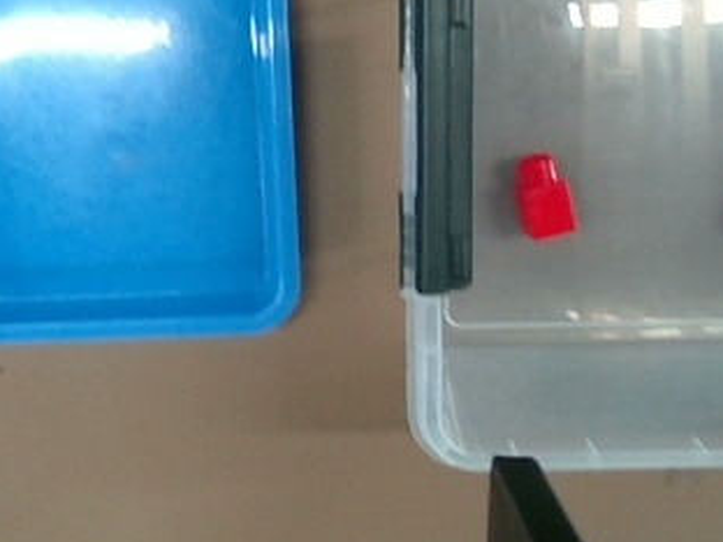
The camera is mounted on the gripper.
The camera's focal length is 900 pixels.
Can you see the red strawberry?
No
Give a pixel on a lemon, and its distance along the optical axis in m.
I can't tell, because I don't see any lemon.
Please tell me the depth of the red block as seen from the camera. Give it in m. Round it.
0.64 metres
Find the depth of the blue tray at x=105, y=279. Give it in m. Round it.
0.66 metres
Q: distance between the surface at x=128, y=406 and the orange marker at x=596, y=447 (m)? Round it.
This photo doesn't show any orange marker.
